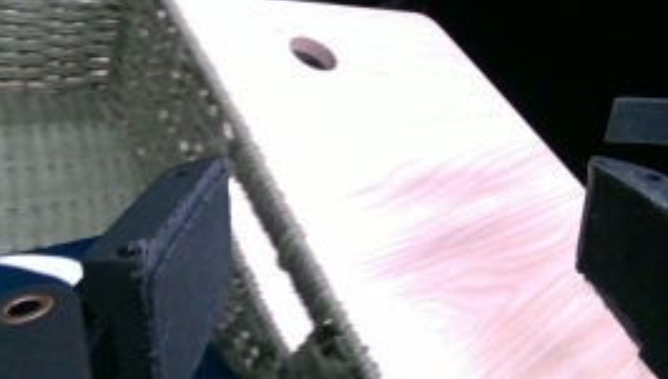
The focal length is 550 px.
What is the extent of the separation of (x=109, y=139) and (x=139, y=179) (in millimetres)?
35

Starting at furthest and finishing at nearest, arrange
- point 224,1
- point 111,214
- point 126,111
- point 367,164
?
point 224,1 → point 367,164 → point 126,111 → point 111,214

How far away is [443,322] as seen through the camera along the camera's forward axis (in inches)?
14.83

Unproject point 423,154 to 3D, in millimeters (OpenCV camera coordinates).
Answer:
(82, -33, 496)

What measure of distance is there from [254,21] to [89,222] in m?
0.281

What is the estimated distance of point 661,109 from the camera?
282mm

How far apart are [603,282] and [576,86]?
1.516 meters

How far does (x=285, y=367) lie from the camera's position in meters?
0.225

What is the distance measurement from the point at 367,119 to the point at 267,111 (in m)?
0.101

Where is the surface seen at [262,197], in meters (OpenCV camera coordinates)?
(-0.028, 0.003, 0.218)

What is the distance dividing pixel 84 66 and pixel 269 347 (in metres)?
0.222

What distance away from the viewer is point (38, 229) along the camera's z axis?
0.944 ft

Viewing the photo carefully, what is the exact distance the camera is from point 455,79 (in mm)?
621

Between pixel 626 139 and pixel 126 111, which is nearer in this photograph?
pixel 626 139

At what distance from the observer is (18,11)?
0.979 ft

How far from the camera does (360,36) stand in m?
0.584

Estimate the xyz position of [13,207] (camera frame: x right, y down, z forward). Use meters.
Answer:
(-0.165, 0.009, 0.290)

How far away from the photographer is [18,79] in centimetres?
33.2

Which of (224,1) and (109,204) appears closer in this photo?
(109,204)

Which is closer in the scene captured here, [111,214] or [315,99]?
[111,214]

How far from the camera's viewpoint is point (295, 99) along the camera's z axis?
0.464 metres

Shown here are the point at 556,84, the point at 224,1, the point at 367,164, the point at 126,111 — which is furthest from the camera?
the point at 556,84

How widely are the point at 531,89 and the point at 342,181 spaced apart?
1299 mm
